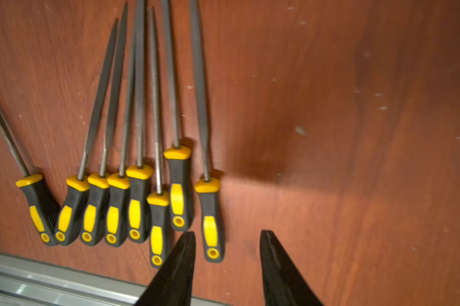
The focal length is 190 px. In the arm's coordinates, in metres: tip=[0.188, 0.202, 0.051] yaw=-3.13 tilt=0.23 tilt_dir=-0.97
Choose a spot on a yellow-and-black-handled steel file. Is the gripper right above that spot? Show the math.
Yellow-and-black-handled steel file: pixel (210, 218)
Where the gripper would land: (239, 194)
Offset right in the picture ≈ -0.020 m
Offset up in the picture ≈ -0.012 m
Picture right, in the arm's axes = (cos(yaw), sin(yaw)) = (cos(-3.13), sin(-3.13)) = (-1.000, -0.012)
Picture up, in the arm's axes = (-sin(yaw), cos(yaw)) = (0.012, -1.000)
Move = offset right × picture right + offset up × picture up = -0.020 × (-1.000, -0.012) + (-0.012) × (0.012, -1.000) = (0.020, 0.012) m
Target = tip + move = (0.188, 0.202) + (0.020, 0.012) = (0.208, 0.214) m
Distance to move = √(0.020² + 0.012²) = 0.023 m
Lined up (within 0.02 m)? 0.023 ≥ 0.02, so no
